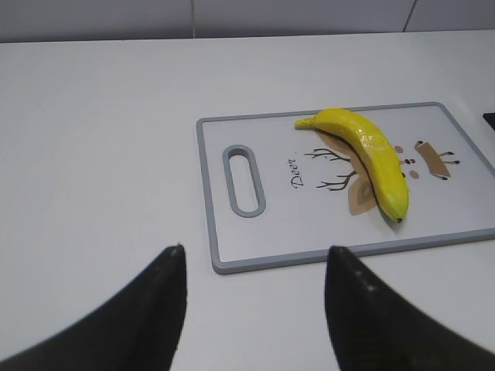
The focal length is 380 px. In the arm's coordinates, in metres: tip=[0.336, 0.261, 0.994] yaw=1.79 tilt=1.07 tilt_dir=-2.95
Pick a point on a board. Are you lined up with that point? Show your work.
Board: pixel (213, 201)
Spot straight below the gripper: below the image
Error right in the image ≈ -0.031 m
Error up in the image ≈ 0.197 m
Image right, in the arm's axes = (cos(yaw), sin(yaw)) = (cos(1.79), sin(1.79)) = (-0.217, 0.976)
Image up, in the arm's axes = (-sin(yaw), cos(yaw)) = (-0.976, -0.217)
Move = error right × image right + error up × image up = -0.031 × (-0.217, 0.976) + 0.197 × (-0.976, -0.217) = (-0.186, -0.073) m
Target = tip + move = (0.336, 0.261) + (-0.186, -0.073) = (0.150, 0.188) m
Length of the move = √((-0.186)² + (-0.073)²) = 0.200 m
Lined up (within 0.02 m)? 0.200 ≥ 0.02, so no
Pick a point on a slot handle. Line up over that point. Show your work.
Slot handle: pixel (244, 180)
Spot straight below the gripper: below the image
Error right in the image ≈ 0.003 m
Error up in the image ≈ 0.232 m
Image right, in the arm's axes = (cos(yaw), sin(yaw)) = (cos(1.79), sin(1.79)) = (-0.217, 0.976)
Image up, in the arm's axes = (-sin(yaw), cos(yaw)) = (-0.976, -0.217)
Move = error right × image right + error up × image up = 0.003 × (-0.217, 0.976) + 0.232 × (-0.976, -0.217) = (-0.227, -0.047) m
Target = tip + move = (0.336, 0.261) + (-0.227, -0.047) = (0.109, 0.214) m
Length of the move = √((-0.227)² + (-0.047)²) = 0.232 m
Lined up already (within 0.02 m)? 0.232 ≥ 0.02, so no
